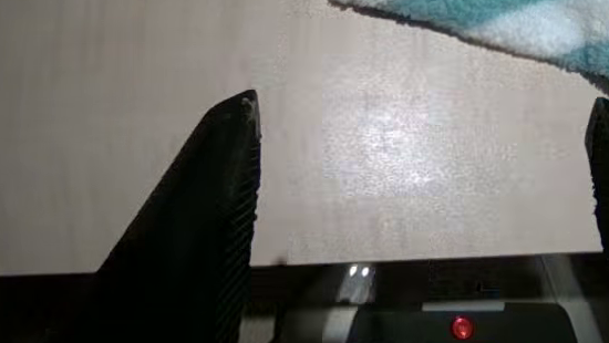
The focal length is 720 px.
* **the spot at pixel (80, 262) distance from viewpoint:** 37.1 cm.
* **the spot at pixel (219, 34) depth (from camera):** 37.5 cm.
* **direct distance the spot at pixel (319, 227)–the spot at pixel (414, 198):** 5.1 cm.
